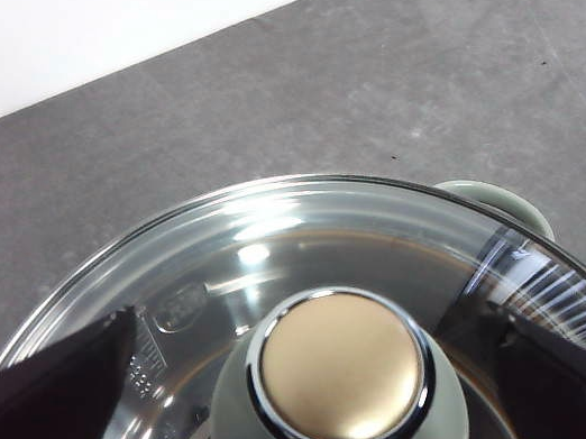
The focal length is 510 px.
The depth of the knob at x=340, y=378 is 123 mm.
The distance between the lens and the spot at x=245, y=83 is 529 mm.
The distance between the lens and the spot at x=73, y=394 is 102 mm.
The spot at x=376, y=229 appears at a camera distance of 229 mm.
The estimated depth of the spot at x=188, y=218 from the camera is 229 mm.
